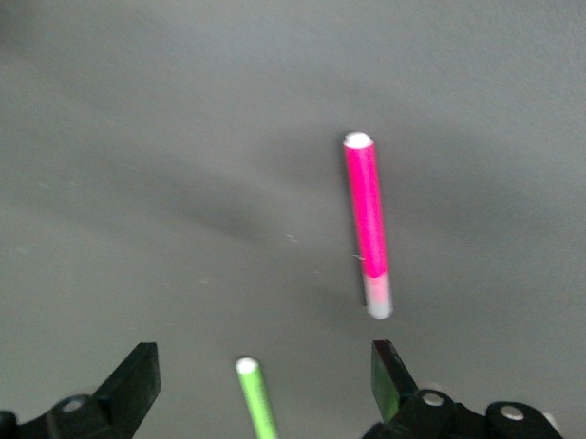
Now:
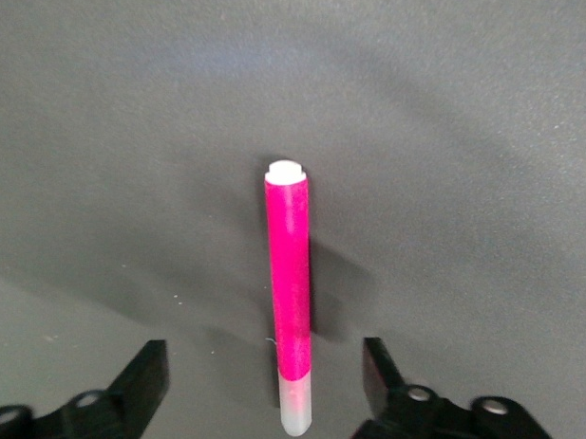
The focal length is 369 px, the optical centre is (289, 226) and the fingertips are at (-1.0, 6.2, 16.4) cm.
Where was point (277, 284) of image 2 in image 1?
[359, 218]
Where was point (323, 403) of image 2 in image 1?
[400, 299]
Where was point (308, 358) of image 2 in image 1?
[384, 264]
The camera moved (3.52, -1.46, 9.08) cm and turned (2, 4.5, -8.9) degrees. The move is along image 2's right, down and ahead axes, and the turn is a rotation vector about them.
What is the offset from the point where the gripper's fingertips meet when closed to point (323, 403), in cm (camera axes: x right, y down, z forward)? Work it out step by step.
In image 1: (400, 299)
Lens distortion: small
Without the rotation = (400, 299) rotated by (-2, -4.5, 8.9) degrees = (357, 325)
Disparity in y = 325 − 403 = -78 px
Pixels from centre = 325 − 226 = 99 px
Depth = (focal length × move down − pixels from centre × move ahead) / disparity = (369 × (-1.46) − 99 × 9.08) / (-78) = (-538.74 − 898.92) / (-78) = -1437.66 / (-78) = 18.4 cm
Right of the camera = (x − centre x) × depth / focal length = (323 − 289) × 18.4 / 369 = 1.7 cm
Down from the camera = (y − centre y) × depth / focal length = (403 − 226) × 18.4 / 369 = 8.8 cm
Offset = (right, down, depth) − fingertips = (1.7, 8.8, 18.4) − (-1.0, 6.2, 16.4) = (2.7, 2.6, 2.0) cm
Would the fingertips close on that exact spot? no
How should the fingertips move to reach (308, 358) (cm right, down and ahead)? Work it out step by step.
In image 1: (384, 264)
Lens distortion: small
Without the rotation = (384, 264) rotated by (-2, -4.5, 8.9) degrees = (346, 288)
Disparity in y = 288 − 358 = -70 px
Pixels from centre = 288 − 226 = 62 px
Depth = (focal length × move down − pixels from centre × move ahead) / disparity = (369 × (-1.46) − 62 × 9.08) / (-70) = (-538.74 − 562.96) / (-70) = -1101.7 / (-70) = 15.7 cm
Right of the camera = (x − centre x) × depth / focal length = (308 − 289) × 15.7 / 369 = 0.8 cm
Down from the camera = (y − centre y) × depth / focal length = (358 − 226) × 15.7 / 369 = 5.6 cm
Offset = (right, down, depth) − fingertips = (0.8, 5.6, 15.7) − (-1.0, 6.2, 16.4) = (1.8, -0.6, -0.7) cm
Would the fingertips close on that exact spot? yes
